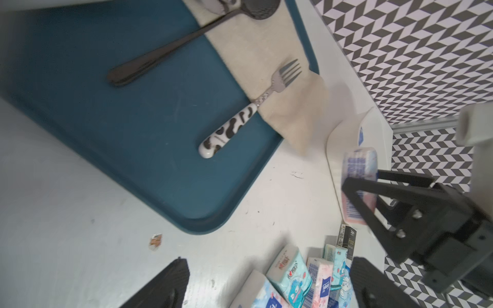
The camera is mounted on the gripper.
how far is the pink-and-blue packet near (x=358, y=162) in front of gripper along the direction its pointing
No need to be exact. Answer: 110 millimeters
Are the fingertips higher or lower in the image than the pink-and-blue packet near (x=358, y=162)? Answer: lower
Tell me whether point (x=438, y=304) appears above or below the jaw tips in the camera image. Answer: below
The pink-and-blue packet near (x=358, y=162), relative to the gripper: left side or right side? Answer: right
